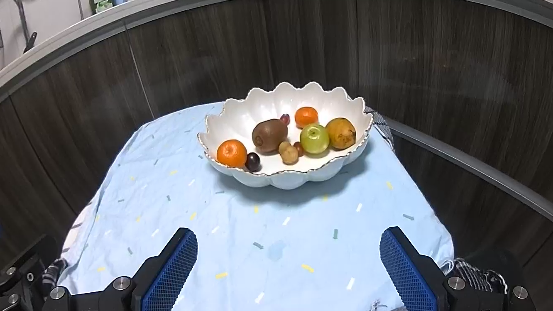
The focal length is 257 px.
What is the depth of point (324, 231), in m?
0.31
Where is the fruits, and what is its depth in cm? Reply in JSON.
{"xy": [269, 134], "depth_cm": 41.4}
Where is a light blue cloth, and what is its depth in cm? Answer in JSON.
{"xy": [267, 246], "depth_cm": 29.9}
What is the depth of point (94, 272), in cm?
26.5
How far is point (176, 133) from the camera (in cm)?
55.2
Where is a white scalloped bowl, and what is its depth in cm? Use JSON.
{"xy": [284, 177], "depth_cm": 30.8}
